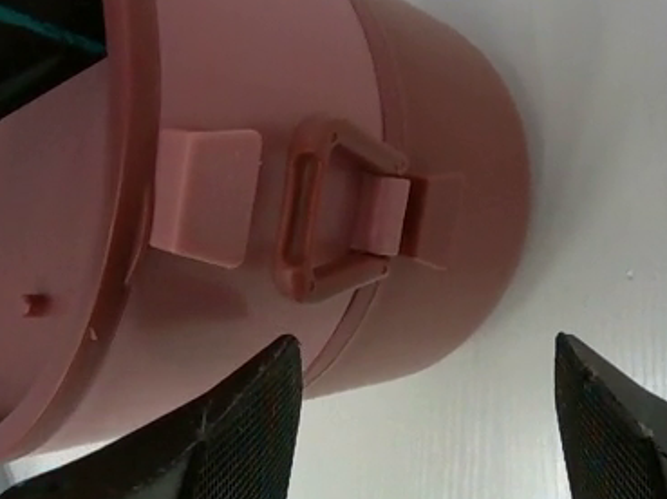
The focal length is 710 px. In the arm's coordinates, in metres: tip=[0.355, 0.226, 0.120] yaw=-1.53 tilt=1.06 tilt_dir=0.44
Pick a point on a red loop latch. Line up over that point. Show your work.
Red loop latch: at (333, 210)
Where the gripper would land: (610, 336)
Offset right in the picture ≈ -0.017 m
Offset up in the picture ≈ 0.031 m
Picture right, in the arm's axes = (cos(yaw), sin(yaw)) = (cos(-1.53), sin(-1.53)) = (0.041, -0.999)
Picture up, in the arm's axes = (-sin(yaw), cos(yaw)) = (0.999, 0.041)
Move = offset right * picture right + offset up * picture up = -0.017 * (0.041, -0.999) + 0.031 * (0.999, 0.041) = (0.030, 0.018) m
New position = tip + move = (0.355, 0.226) + (0.030, 0.018) = (0.385, 0.244) m
Distance to move = sqrt(0.030^2 + 0.018^2) = 0.035 m
Lined up before the move (within 0.02 m)? 0.035 >= 0.02, so no
